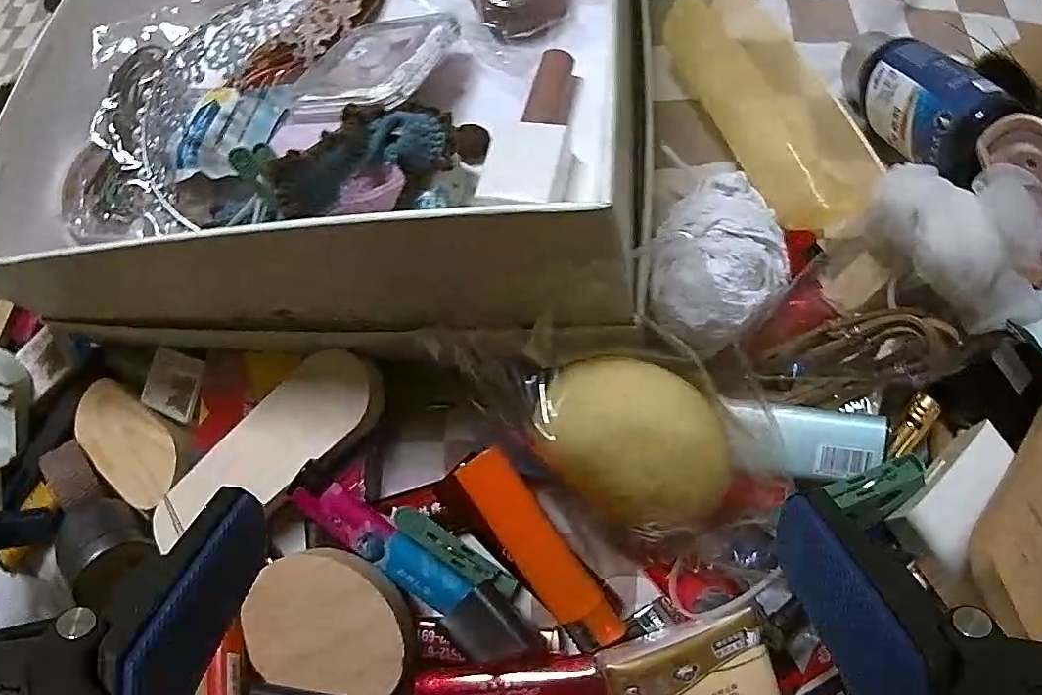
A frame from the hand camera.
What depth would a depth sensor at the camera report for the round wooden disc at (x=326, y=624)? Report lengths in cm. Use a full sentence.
The z-distance from the camera to the round wooden disc at (x=326, y=624) is 17.6 centimetres.
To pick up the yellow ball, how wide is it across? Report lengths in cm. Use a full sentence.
Side to side, the width of the yellow ball is about 5.0 centimetres.
